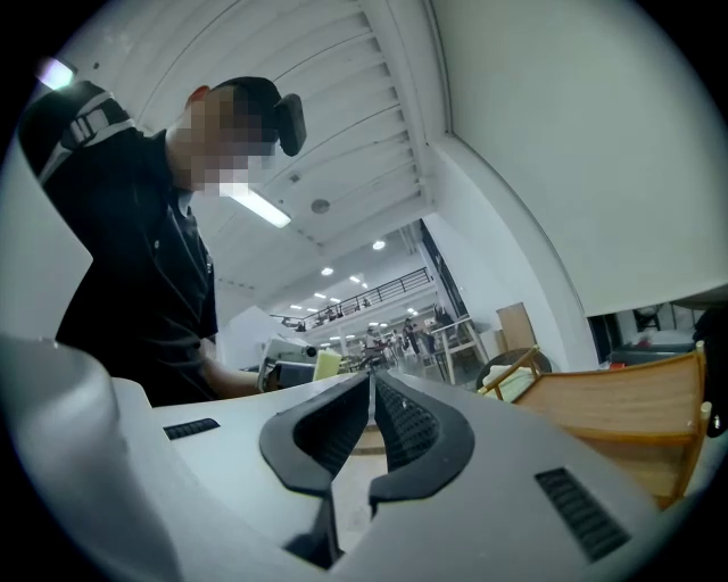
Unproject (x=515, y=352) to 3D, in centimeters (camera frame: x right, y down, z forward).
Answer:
(107.5, 47.9, 101.6)

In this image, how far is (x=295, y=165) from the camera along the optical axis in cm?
142.4

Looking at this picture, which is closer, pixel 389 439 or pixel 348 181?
pixel 389 439

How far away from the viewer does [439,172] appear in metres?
1.508

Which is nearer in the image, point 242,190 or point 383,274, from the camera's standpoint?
point 242,190

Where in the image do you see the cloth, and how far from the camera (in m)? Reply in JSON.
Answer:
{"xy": [327, 364], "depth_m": 0.160}

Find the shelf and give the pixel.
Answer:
[614, 398]

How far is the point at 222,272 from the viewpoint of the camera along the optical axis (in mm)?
2411

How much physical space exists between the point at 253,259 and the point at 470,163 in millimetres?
3099

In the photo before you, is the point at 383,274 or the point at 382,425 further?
the point at 383,274

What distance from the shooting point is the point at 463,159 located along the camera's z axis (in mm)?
1081

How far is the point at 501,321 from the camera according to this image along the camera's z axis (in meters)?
1.533

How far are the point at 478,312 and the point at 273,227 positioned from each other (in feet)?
10.327

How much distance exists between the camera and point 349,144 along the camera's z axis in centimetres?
141.4

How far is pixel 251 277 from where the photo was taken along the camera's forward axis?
288.0 centimetres

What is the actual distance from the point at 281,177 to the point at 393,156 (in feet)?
4.090

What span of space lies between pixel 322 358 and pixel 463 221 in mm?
1880

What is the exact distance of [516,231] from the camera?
85.6 cm

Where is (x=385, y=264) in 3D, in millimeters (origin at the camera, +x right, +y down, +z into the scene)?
(345, -633, 4365)
